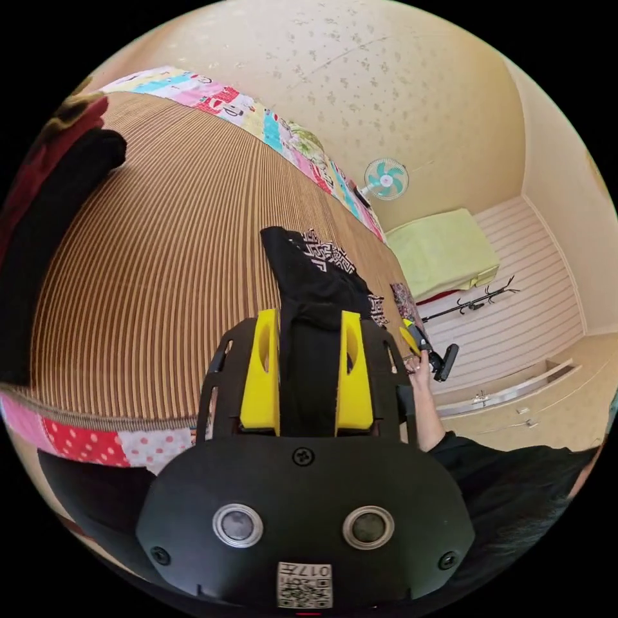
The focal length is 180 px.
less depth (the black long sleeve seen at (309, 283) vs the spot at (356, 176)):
The black long sleeve seen at (309, 283)
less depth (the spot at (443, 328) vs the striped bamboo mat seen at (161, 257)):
The striped bamboo mat seen at (161, 257)
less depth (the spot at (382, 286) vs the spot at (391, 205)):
The spot at (382, 286)
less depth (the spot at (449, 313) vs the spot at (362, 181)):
The spot at (362, 181)
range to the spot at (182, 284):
0.2 m
